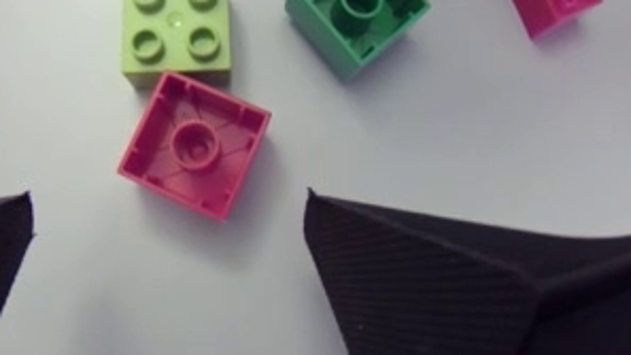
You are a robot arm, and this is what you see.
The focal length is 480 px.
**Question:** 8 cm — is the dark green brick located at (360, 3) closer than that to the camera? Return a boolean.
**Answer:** False

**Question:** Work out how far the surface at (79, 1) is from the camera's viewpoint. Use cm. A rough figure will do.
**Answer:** 14

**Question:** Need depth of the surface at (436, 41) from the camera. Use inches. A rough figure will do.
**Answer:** 6

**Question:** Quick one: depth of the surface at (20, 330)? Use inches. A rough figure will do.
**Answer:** 5

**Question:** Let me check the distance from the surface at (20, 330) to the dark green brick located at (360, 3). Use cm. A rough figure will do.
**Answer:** 15

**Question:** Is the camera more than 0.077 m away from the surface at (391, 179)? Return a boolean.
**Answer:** True

